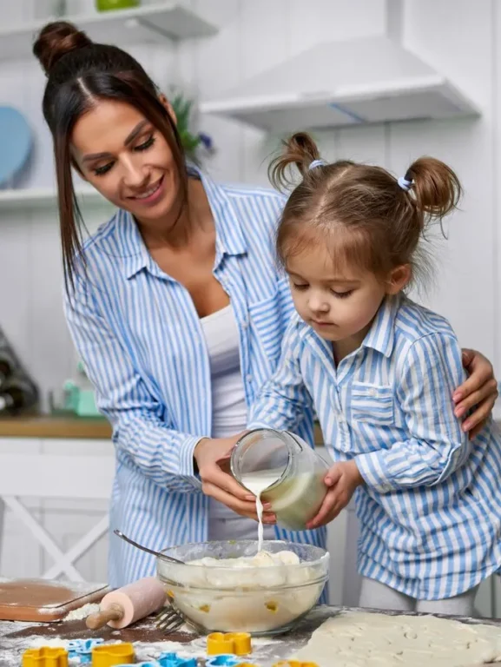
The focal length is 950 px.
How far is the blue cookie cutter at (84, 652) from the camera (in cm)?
112.0
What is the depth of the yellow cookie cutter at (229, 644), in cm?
109.0
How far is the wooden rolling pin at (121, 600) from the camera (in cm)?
121.4
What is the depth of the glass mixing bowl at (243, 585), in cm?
114.6
